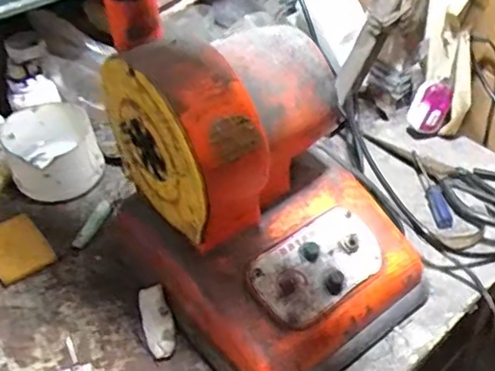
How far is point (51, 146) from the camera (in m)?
0.576
